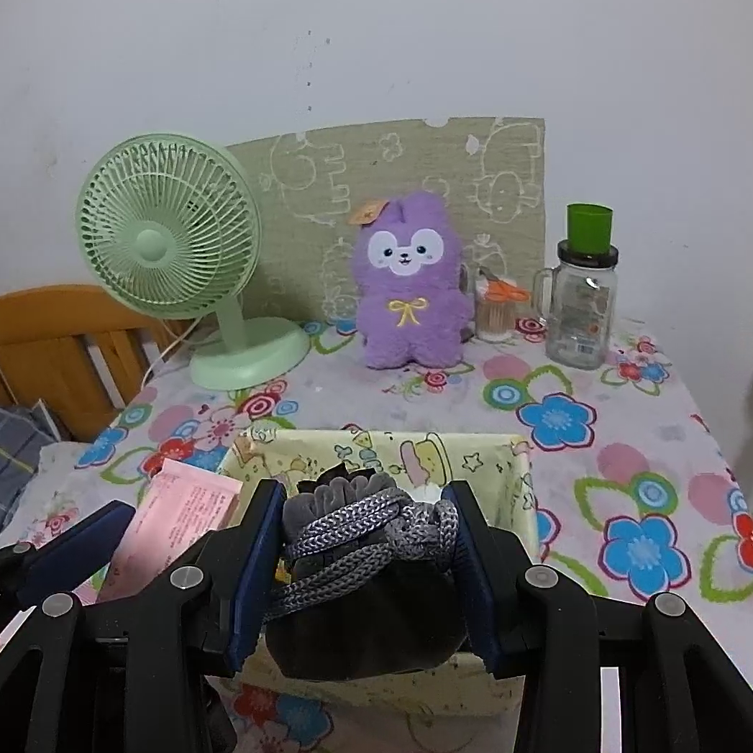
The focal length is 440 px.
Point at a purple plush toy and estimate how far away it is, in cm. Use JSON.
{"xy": [416, 311], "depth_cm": 49.8}
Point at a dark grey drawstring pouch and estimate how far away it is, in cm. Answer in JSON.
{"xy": [400, 619], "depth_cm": 8.7}
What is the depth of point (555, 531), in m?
0.308
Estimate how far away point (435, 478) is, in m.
0.288
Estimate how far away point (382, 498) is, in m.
0.103
